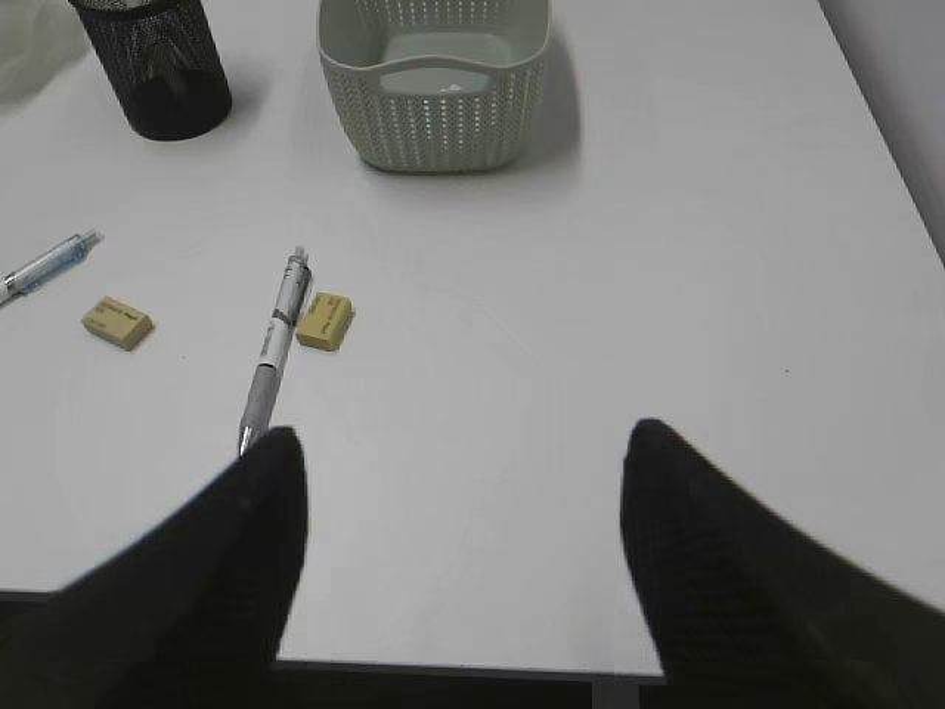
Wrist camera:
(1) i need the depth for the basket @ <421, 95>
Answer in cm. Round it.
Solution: Maybe 43cm.
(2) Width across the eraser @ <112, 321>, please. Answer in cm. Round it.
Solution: 2cm or so.
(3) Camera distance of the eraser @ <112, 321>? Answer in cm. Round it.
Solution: About 41cm.
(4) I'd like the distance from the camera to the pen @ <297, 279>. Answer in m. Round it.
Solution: The camera is 0.43m from the pen @ <297, 279>.
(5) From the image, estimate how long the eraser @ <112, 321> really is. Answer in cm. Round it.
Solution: I'd guess 3cm.
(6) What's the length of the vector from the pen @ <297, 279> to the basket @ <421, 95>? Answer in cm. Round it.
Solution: Just about 13cm.
